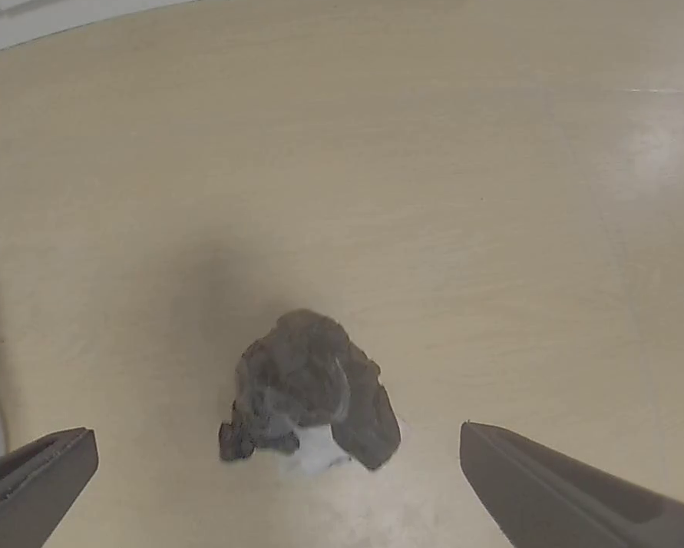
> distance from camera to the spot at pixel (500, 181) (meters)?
0.442
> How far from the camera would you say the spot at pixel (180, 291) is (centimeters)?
37.7
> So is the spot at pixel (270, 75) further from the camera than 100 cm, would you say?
no
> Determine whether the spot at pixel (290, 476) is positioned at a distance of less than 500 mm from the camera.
yes
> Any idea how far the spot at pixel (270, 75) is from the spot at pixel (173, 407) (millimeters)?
411
